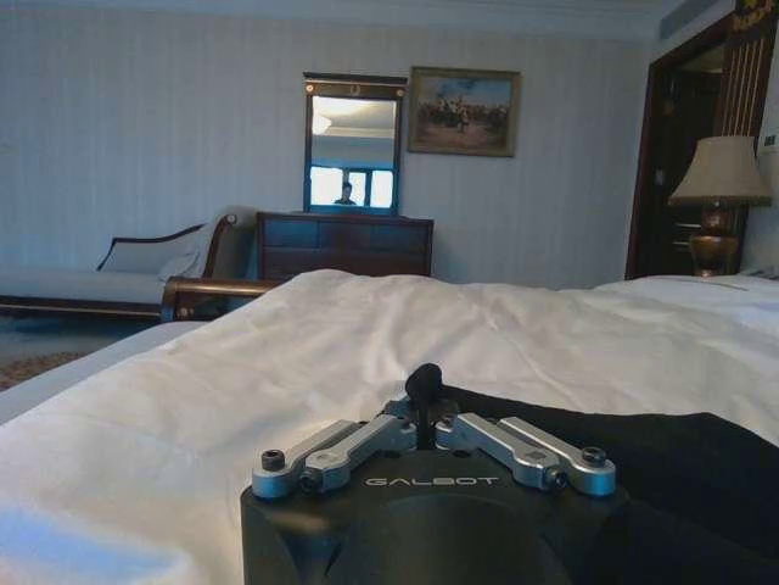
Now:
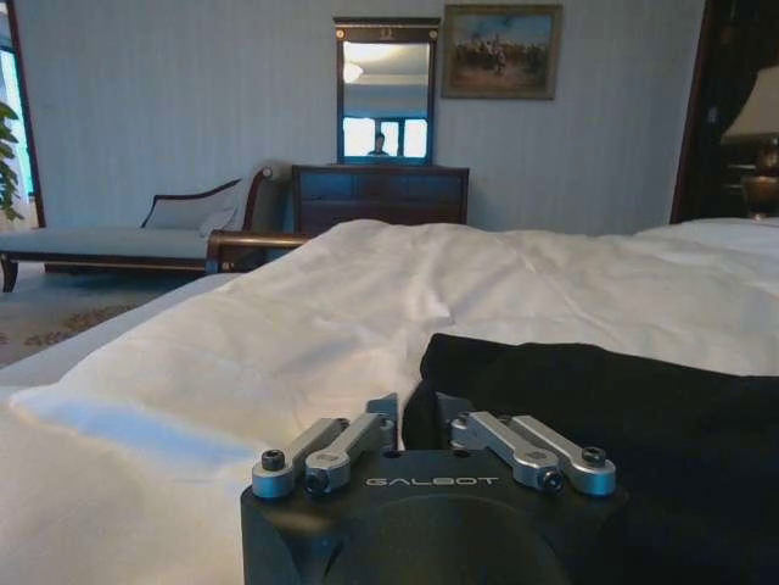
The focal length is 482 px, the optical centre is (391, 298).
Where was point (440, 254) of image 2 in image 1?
[401, 308]
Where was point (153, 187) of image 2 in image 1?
[113, 229]
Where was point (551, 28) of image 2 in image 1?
[511, 92]
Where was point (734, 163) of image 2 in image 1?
[681, 223]
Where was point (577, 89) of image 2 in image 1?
[536, 149]
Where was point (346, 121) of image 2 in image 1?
[313, 170]
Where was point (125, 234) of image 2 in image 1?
[79, 277]
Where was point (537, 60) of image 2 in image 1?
[498, 120]
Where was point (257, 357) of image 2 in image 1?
[191, 433]
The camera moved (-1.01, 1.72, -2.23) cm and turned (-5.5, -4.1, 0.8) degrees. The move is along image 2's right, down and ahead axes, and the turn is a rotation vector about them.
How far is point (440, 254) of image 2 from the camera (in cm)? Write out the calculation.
Same point in image 1: (401, 308)
Lens distortion: small
With the camera's turn undone = (401, 308) rotated by (5.5, 4.1, -0.8) degrees = (436, 261)
Shift in y = 261 - 254 = 7 px, too small to triangulate
Depth by eye ~ 99.3 cm
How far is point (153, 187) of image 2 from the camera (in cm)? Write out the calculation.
Same point in image 1: (113, 229)
Lens distortion: small
With the camera's turn undone = (113, 229) rotated by (5.5, 4.1, -0.8) degrees = (152, 188)
Shift in x = 152 - 153 = -1 px, too small to triangulate
Depth by eye ~ 370.1 cm
